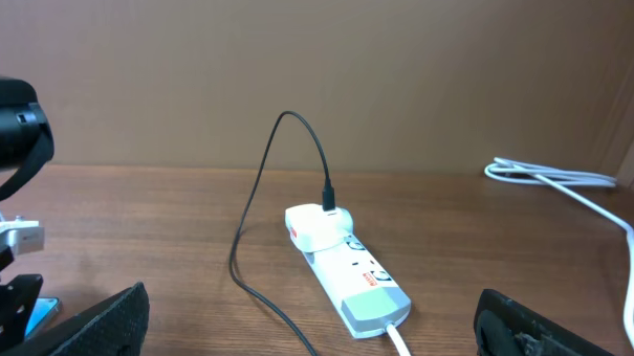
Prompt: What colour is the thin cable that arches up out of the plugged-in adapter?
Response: The thin cable is black.

Prompt: Find out if the spot at pixel (210, 298) is farther than 30 in from the camera
Response: no

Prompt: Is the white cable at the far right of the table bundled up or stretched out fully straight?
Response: Partly bundled in loops

Prompt: Tell me the distance from the viewpoint to the spot at pixel (53, 213).
Response: 19.0 in

Prompt: Quick one: depth of the socket at (355, 282)?
Response: 13.1 in

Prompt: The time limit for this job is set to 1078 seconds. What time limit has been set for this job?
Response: 1078 seconds

Prompt: Taking depth into account, what's the distance between the socket at (355, 282) and the spot at pixel (200, 341)?
Response: 5.9 in

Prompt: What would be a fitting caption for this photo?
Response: A white power strip with a charger plugged into it lies on a brown wooden table.

